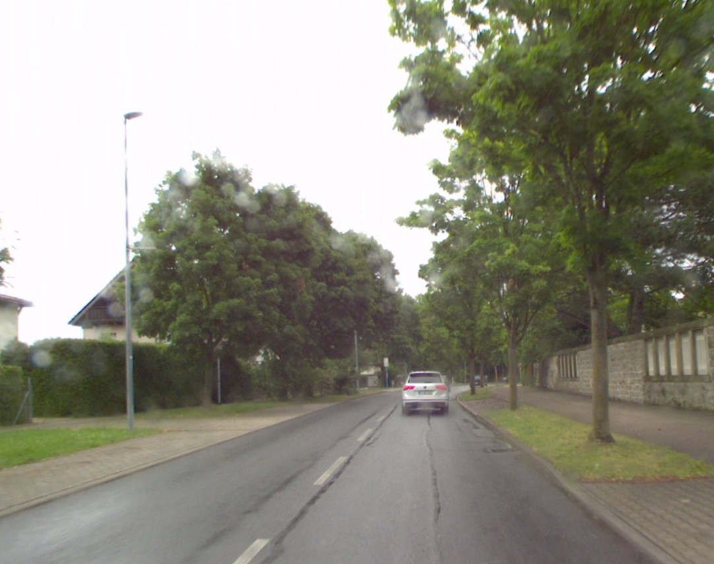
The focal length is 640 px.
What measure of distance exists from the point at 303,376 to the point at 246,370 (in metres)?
7.39

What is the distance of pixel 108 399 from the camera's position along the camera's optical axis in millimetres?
25983

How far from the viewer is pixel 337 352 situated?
3817 cm

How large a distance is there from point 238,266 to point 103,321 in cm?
2748

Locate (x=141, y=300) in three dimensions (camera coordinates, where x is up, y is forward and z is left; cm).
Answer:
(-81, 2501, 793)

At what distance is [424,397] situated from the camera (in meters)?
23.4

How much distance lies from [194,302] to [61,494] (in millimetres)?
15957

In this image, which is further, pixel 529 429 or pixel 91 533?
pixel 529 429

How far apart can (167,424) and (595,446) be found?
14786 mm

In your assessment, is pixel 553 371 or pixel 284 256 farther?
pixel 553 371

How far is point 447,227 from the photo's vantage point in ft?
70.2

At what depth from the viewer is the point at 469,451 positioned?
1228cm

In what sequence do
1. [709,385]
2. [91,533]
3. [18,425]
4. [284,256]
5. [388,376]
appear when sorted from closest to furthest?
[91,533]
[709,385]
[18,425]
[284,256]
[388,376]

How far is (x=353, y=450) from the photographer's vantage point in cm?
1268

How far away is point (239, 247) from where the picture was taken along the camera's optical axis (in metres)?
25.6

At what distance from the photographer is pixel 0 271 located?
14188mm

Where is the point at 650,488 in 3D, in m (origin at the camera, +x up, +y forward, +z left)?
(-2.46, 7.27, -3.57)

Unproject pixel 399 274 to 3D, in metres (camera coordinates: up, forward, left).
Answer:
(0.53, 56.65, -3.94)

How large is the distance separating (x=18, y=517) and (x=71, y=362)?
62.1 feet

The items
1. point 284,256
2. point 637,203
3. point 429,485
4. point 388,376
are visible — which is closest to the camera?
point 429,485

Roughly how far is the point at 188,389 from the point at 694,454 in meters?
28.3

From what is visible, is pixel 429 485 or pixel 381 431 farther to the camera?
pixel 381 431

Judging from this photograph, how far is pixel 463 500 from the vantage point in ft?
24.6
